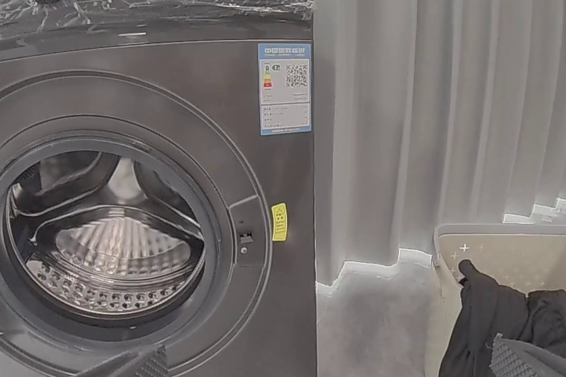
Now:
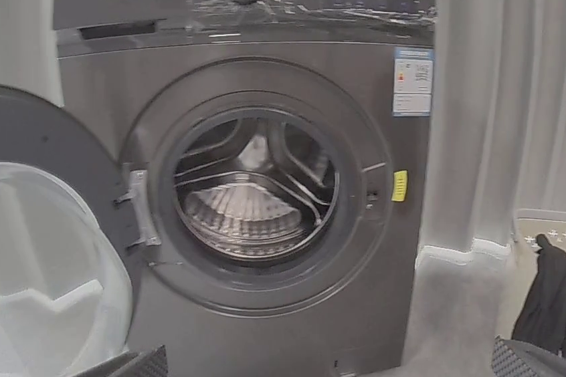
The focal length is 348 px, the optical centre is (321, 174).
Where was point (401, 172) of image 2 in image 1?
[280, 206]
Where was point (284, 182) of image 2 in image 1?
[162, 214]
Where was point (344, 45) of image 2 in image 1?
[186, 47]
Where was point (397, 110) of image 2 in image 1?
[266, 127]
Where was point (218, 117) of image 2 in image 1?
[36, 152]
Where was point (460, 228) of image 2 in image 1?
[383, 239]
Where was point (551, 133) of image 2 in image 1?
[474, 132]
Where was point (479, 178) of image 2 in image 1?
[398, 186]
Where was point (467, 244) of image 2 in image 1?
[392, 255]
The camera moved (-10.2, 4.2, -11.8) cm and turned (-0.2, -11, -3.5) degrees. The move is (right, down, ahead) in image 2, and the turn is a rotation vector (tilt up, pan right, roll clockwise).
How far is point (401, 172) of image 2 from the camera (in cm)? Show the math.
In image 1: (280, 206)
Lens distortion: small
With the camera's turn undone = (280, 206) rotated by (0.2, 11, 3.5) degrees = (345, 204)
Shift in x = 345 - 401 = -56 px
Pixels from centre = 345 - 321 = 24 px
Depth = (focal length * move right - pixels from centre * move ahead) / shift = (348 * (-10.2) - 24 * (-11.8)) / (-56) = (-3549.6 - (-283.2)) / (-56) = -3266.4 / (-56) = 58.3 cm
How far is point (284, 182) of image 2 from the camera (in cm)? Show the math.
In image 1: (162, 214)
Lens distortion: too large to triangulate
Depth ~ 85.4 cm
